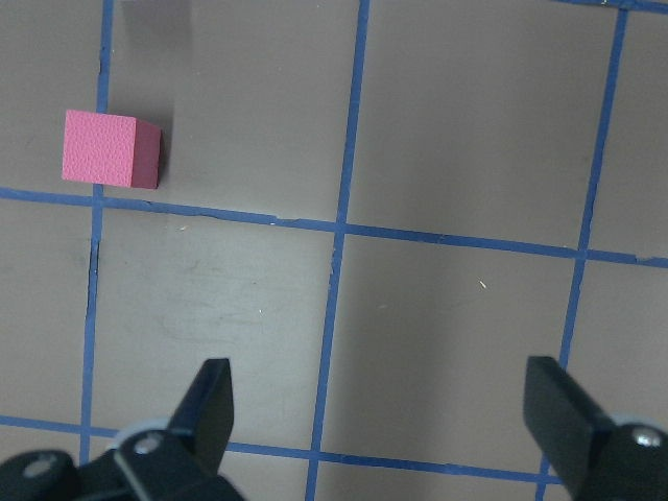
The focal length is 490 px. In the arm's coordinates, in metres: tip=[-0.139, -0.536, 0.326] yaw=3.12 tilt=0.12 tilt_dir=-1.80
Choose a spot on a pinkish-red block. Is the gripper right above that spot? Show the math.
Pinkish-red block: pixel (110, 149)
Going straight down, the gripper lands at: (353, 259)
Error right in the image ≈ -0.203 m
Error up in the image ≈ 0.102 m
Image right, in the arm's axes = (cos(yaw), sin(yaw)) = (cos(3.12), sin(3.12)) = (-1.000, 0.022)
Image up, in the arm's axes = (-sin(yaw), cos(yaw)) = (-0.022, -1.000)
Move = error right · image right + error up · image up = -0.203 · (-1.000, 0.022) + 0.102 · (-0.022, -1.000) = (0.201, -0.106) m
Goal = tip + move = (-0.139, -0.536) + (0.201, -0.106) = (0.062, -0.642) m
Distance to move = √(0.201² + (-0.106)²) = 0.227 m
Lined up (within 0.02 m)? 0.227 ≥ 0.02, so no
